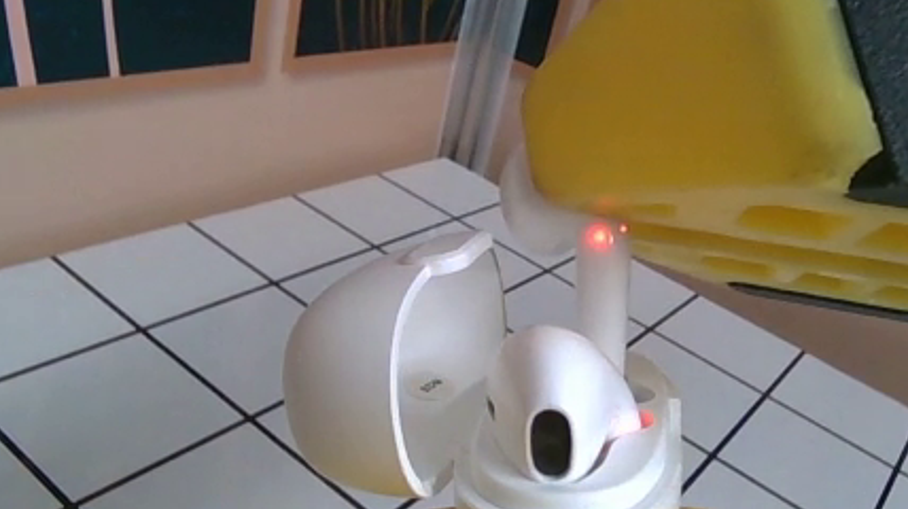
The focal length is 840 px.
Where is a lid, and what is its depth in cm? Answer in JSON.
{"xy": [395, 346], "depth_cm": 7.4}
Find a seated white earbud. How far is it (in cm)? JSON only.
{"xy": [559, 399], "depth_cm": 7.1}
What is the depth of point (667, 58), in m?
0.08
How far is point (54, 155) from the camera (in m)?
0.53
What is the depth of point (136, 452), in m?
0.42
